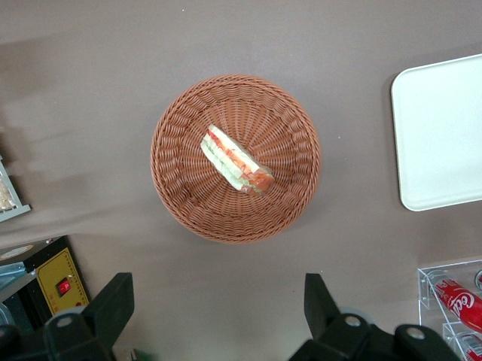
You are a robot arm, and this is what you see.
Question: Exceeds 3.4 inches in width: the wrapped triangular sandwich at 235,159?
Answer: No.

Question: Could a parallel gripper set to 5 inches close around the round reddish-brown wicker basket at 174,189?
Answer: No.

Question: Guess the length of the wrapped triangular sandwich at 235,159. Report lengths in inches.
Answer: 5.5

